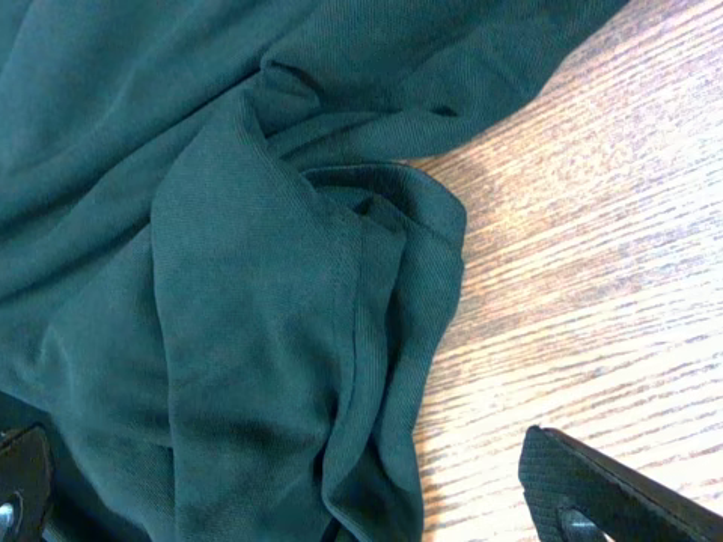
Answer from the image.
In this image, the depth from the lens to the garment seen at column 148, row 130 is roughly 8.0 inches.
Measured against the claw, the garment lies left.
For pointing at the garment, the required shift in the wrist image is up.
